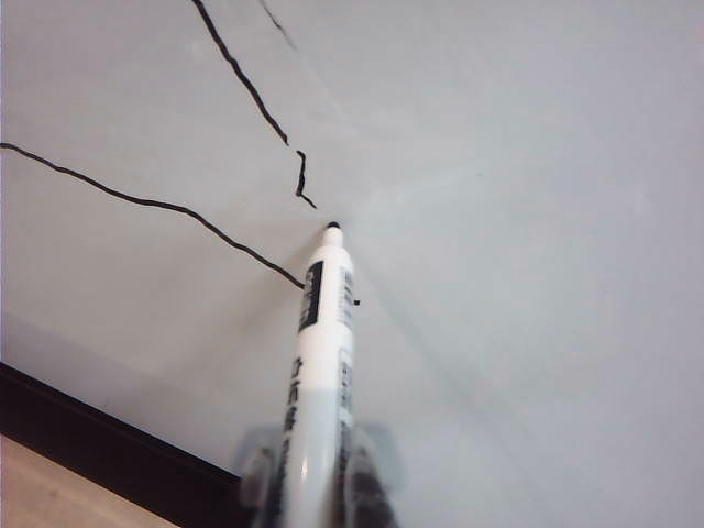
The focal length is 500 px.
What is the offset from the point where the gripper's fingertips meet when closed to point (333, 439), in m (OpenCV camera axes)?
(0.004, -0.003, 0.000)

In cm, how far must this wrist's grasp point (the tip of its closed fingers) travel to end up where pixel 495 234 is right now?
9.3

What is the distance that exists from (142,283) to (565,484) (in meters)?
0.202

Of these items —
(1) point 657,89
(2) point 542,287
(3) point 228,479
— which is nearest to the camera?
(1) point 657,89

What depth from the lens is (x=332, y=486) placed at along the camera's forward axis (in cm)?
8.7

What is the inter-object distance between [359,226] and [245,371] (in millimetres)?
105

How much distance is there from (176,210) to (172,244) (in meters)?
0.018

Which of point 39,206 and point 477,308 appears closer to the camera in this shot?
point 477,308

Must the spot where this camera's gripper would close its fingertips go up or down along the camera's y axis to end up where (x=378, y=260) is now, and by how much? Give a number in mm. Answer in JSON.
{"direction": "up", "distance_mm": 38}

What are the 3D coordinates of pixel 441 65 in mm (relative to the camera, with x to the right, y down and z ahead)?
(23, -55, 140)

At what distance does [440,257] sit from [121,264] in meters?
0.153

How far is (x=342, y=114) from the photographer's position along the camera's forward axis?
0.519 ft

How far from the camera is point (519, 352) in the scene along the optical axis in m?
0.175

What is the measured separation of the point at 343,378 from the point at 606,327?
95 millimetres

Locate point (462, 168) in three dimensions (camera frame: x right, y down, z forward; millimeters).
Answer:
(32, -28, 152)

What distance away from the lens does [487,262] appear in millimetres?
163

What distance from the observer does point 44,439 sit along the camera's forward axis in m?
0.295

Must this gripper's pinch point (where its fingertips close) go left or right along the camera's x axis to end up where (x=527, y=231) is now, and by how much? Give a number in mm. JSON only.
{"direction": "right", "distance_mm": 61}

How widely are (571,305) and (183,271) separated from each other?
0.158 m

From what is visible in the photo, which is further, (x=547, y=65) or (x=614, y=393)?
(x=614, y=393)

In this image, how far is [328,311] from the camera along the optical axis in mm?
129

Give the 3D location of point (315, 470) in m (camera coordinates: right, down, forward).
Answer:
(-0.008, 0.037, 0.090)

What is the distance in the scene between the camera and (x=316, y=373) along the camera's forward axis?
0.110m

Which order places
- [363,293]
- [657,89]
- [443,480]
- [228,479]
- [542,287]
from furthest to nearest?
[228,479] → [443,480] → [363,293] → [542,287] → [657,89]

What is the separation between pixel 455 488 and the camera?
221 millimetres

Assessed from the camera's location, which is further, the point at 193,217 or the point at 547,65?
the point at 193,217

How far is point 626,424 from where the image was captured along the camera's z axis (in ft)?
0.569
